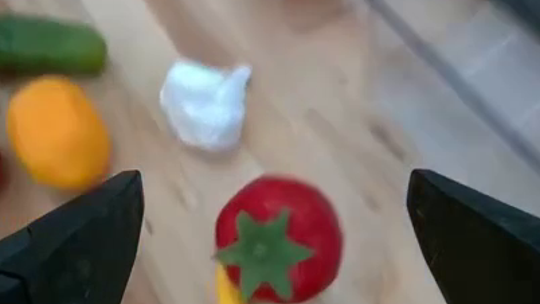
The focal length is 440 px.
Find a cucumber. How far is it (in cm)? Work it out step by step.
Location: (14, 42)
Endpoints: (0, 68), (2, 13)
Span in the image = sqrt((2 - 0)^2 + (68 - 13)^2) = 55 px
Actual span: about 4.1 cm
Distance from the camera = focal length * actual span / span in the image = 440 * 4.1 / 55 = 32.8 cm
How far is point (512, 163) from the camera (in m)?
0.279
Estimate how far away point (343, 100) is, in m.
0.308
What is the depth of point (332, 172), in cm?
28.6
